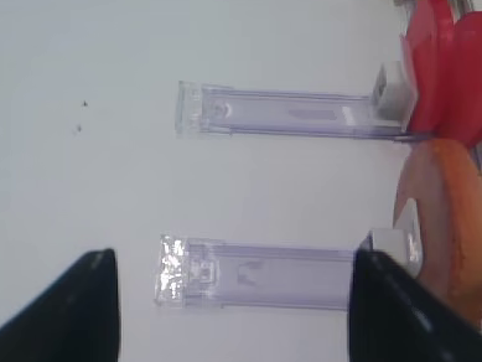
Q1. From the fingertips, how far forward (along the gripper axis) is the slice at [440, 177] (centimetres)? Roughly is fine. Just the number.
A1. 13

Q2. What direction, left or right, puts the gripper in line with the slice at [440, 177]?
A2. right

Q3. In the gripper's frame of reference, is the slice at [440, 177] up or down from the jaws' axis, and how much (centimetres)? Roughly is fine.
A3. 4 down

